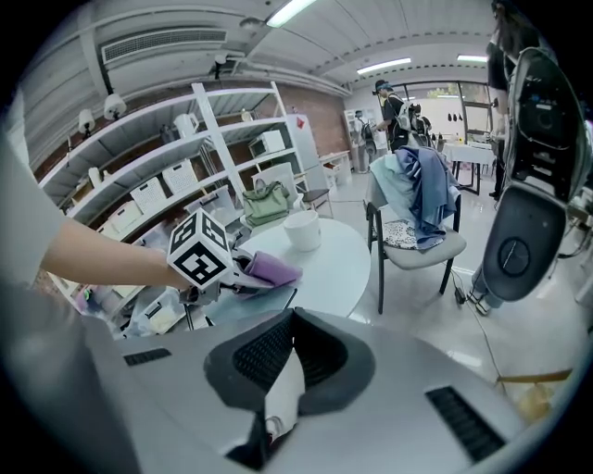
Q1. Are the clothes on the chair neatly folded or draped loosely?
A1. They are draped loosely over the chair.

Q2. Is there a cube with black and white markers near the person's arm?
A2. Yes, a cube with black and white markers is by the person's wrist.

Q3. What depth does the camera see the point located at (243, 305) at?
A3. About 0.284 metres

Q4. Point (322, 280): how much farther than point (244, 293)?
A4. About 0.060 metres

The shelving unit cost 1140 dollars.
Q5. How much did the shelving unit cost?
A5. 1140 dollars.

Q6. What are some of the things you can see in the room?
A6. I can see a round table with a white container on it, a green bag, a chair with clothes on it, shelves and some people.

